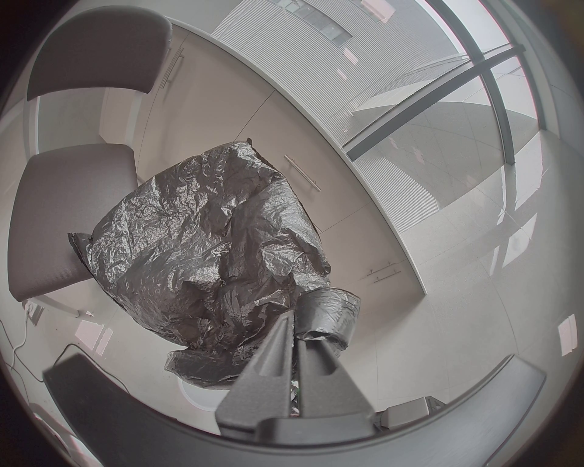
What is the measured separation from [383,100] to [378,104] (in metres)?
0.035

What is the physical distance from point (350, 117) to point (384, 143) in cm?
24.4

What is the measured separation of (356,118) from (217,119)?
71.4cm

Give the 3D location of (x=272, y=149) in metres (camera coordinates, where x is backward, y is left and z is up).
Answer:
(-0.436, 0.059, 0.255)

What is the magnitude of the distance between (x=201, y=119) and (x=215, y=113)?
0.195 feet

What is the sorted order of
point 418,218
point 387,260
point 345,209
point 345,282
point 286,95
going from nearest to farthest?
point 286,95 → point 345,209 → point 387,260 → point 345,282 → point 418,218

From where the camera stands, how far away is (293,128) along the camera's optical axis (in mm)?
388

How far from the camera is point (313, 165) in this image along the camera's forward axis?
45.1 cm

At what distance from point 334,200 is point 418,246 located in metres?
0.957

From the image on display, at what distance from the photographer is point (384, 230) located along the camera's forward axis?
21.82 inches

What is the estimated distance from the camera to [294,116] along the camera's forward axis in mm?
367

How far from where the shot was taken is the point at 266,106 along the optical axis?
0.356 meters

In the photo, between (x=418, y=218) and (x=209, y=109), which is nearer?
(x=209, y=109)

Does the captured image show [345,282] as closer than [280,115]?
No

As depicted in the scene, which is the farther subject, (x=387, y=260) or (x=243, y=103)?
(x=387, y=260)

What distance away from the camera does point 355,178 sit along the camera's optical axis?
452mm

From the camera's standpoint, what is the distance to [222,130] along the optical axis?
412 millimetres

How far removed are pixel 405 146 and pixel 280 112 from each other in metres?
0.794

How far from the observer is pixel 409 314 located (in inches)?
30.07

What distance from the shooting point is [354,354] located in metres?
0.845

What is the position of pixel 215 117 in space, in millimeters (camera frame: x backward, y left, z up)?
(-385, 236, 360)

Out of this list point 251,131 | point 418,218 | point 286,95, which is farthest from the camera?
point 418,218

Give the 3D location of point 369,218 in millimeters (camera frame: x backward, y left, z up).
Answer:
(-533, -277, 57)
